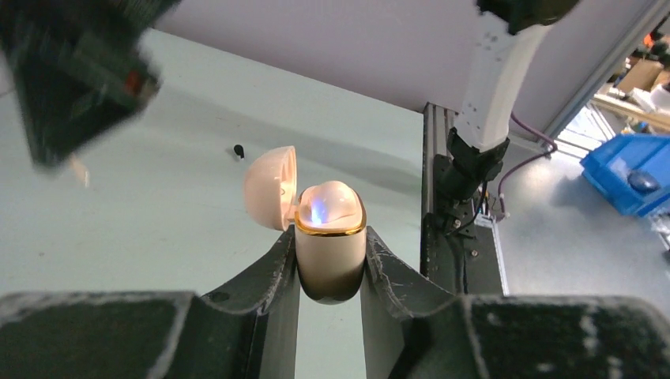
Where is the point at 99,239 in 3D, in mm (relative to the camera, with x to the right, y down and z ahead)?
(-292, 61, 413)

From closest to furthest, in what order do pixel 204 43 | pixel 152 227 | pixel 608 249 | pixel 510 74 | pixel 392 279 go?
pixel 392 279 < pixel 510 74 < pixel 152 227 < pixel 608 249 < pixel 204 43

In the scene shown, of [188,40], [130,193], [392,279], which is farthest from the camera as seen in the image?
[188,40]

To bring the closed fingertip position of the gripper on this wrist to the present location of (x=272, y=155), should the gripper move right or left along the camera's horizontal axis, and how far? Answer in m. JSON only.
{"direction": "left", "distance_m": 0.018}

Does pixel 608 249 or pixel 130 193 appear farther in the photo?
pixel 608 249

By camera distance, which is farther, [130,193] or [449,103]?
[449,103]

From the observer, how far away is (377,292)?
0.282 ft

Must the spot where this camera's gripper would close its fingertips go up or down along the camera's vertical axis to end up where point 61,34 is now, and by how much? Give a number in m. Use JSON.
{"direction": "up", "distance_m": 0.098}

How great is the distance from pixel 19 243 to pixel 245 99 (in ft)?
1.388

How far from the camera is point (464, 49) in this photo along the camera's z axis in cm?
74.5

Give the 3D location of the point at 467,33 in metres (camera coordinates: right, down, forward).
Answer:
(0.277, -0.334, 0.722)

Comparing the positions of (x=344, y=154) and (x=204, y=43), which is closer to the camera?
(x=344, y=154)

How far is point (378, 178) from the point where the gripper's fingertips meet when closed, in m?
0.473

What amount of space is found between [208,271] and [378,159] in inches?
14.46

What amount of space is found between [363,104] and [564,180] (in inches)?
18.87

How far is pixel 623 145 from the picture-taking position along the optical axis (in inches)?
29.48

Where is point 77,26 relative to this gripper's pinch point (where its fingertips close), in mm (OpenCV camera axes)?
(-130, -101, 20)

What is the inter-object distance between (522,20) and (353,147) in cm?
37.4

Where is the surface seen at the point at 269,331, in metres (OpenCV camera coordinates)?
(-0.015, 0.030, 0.073)

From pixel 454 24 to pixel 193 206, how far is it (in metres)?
0.631

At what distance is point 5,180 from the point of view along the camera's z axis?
44.0 centimetres

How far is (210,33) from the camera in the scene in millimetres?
830

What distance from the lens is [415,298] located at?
7.4 centimetres

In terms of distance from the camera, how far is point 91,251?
1.317 feet

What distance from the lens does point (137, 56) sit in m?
0.194

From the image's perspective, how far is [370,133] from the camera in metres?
0.706

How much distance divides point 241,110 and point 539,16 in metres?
0.506
